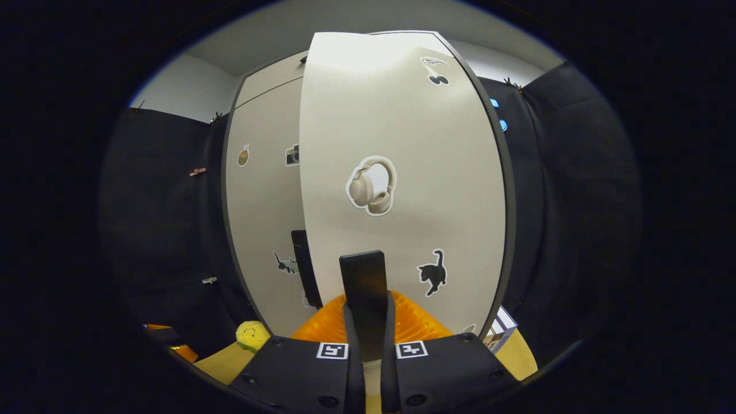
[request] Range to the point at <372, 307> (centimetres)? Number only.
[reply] 12.8
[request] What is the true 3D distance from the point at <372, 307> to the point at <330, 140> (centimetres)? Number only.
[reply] 16.7
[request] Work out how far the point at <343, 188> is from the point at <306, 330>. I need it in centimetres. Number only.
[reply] 12.9
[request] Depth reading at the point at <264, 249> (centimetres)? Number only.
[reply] 28.8
